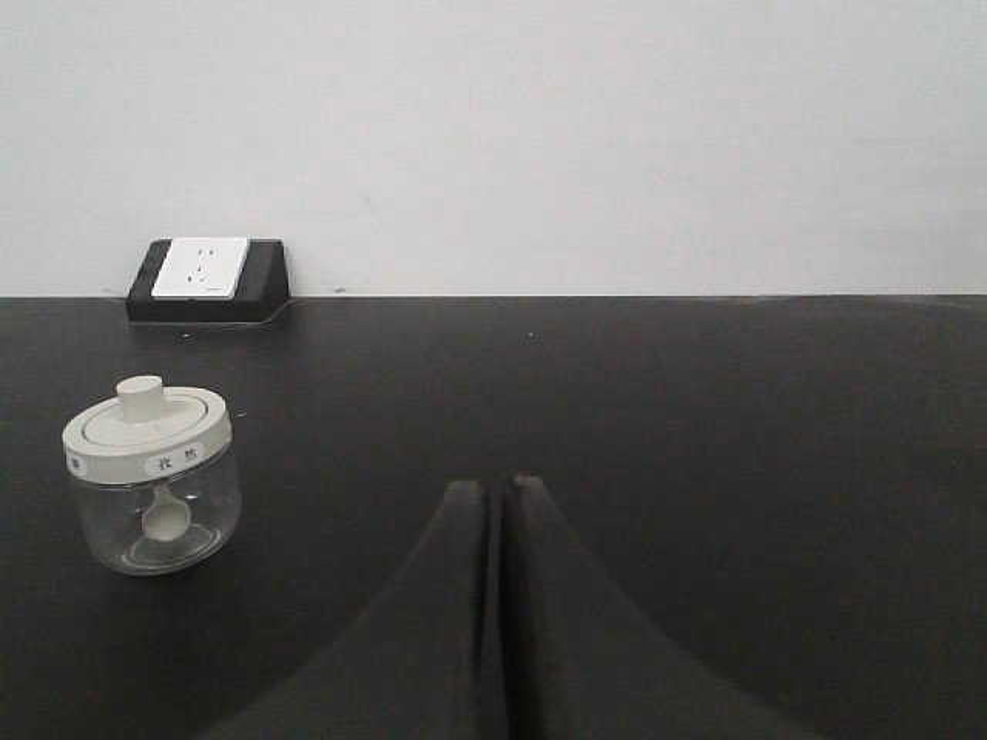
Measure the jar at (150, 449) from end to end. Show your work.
Actual size ≈ 10.4 cm
Endpoints: (133, 378), (179, 569)
Size in the image = √((179 − 133)² + (569 − 378)²) = 196 px
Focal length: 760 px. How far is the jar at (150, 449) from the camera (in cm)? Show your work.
Distance from the camera = focal length × actual size ÷ size in the image = 760 × 10.4 ÷ 196 = 40.3 cm
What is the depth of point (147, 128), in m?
0.827
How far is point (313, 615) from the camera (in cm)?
38.9
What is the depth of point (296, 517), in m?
0.470
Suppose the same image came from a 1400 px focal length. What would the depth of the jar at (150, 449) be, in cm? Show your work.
Distance from the camera = focal length × actual size ÷ size in the image = 1400 × 10.4 ÷ 196 = 74.3 cm
